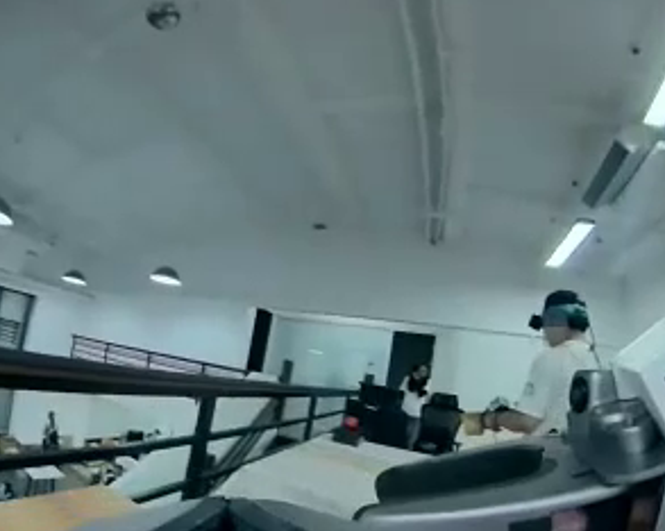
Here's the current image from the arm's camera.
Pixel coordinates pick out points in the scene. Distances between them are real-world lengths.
d(the point at [262, 189], the point at [139, 382]): 4.2 m
the point at [230, 37] compared to the point at [486, 291], nearer: the point at [230, 37]
distance from camera to the point at [414, 246]: 5.7 m
the point at [28, 66] camera distance: 2.3 m
sensor-to-point at [262, 189] distance: 4.7 m
